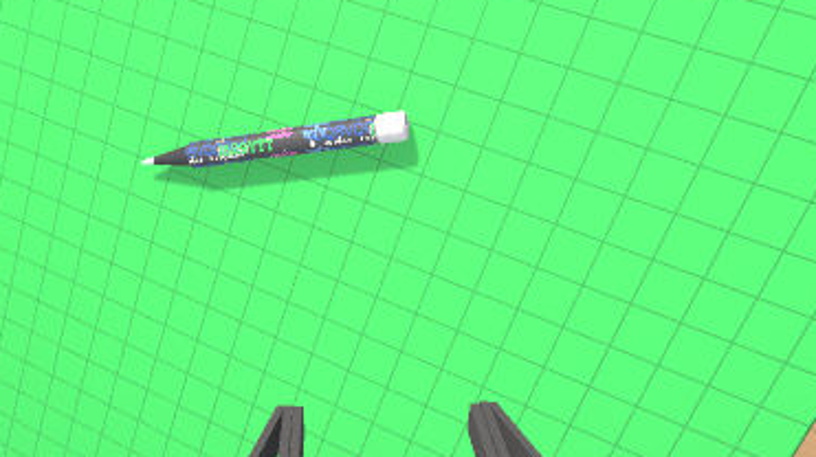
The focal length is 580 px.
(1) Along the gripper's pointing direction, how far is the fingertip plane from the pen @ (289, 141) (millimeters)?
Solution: 110 mm
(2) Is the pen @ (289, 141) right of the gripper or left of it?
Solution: left
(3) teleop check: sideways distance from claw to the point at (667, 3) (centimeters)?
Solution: 9.4 cm to the right
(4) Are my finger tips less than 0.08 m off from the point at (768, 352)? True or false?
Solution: false
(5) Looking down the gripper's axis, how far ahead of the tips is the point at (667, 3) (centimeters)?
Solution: 9.7 cm
